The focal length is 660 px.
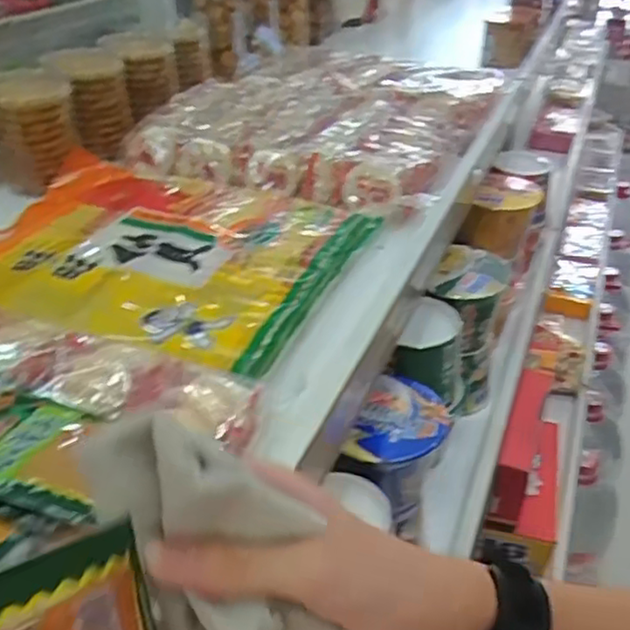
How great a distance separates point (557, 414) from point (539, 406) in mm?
450

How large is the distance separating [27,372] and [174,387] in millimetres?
117

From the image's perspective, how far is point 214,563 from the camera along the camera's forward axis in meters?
0.274

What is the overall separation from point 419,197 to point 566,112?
1.293 meters

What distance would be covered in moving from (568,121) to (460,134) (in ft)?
3.336

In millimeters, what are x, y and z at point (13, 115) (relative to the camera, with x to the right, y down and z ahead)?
(-390, -257, 907)

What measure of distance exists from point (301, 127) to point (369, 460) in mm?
527

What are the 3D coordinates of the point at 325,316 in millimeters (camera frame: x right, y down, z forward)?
(11, 2, 668)

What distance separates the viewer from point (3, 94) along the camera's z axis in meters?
0.899

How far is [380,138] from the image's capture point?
949 millimetres

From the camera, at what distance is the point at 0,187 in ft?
3.120

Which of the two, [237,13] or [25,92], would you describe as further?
[237,13]

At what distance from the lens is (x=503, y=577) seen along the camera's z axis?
334mm

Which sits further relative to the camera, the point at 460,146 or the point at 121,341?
the point at 460,146

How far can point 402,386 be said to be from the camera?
0.734 metres

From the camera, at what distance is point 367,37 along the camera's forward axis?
191.1 centimetres

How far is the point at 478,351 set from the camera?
3.118 feet

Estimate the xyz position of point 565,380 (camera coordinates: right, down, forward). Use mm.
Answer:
(601, 157, 1545)

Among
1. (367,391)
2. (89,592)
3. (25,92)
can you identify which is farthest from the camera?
(25,92)

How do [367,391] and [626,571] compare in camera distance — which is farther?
[626,571]

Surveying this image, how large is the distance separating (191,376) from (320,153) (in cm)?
47.0

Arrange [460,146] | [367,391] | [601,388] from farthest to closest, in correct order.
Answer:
1. [601,388]
2. [460,146]
3. [367,391]

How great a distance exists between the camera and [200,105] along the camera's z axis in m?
1.030
